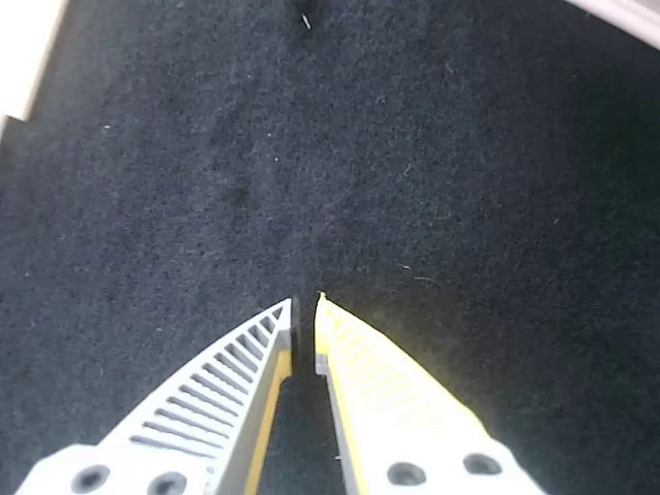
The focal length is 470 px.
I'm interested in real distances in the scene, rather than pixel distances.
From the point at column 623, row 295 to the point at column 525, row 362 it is 3 cm.
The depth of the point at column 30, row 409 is 14 cm.
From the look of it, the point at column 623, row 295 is 13 cm from the camera.
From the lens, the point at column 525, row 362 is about 13 cm away.
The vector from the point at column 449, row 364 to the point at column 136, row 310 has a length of 9 cm.
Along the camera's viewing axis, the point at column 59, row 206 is 14 cm out.
